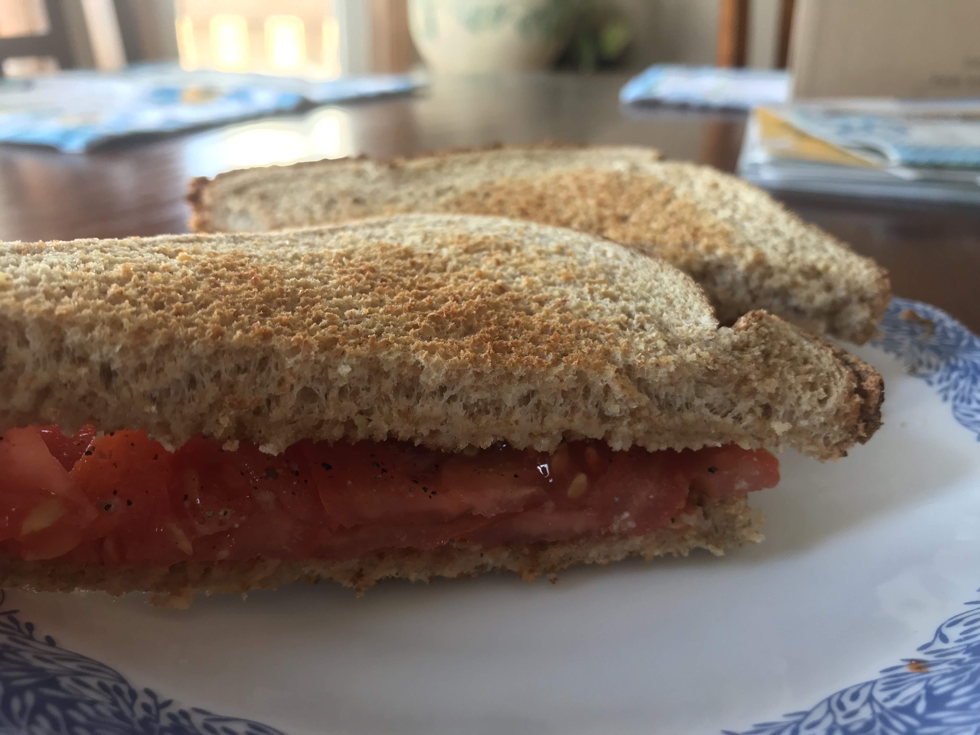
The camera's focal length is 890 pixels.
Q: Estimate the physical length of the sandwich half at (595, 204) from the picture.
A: ~12.0 cm
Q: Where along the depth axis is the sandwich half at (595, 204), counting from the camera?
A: ~15.4 cm
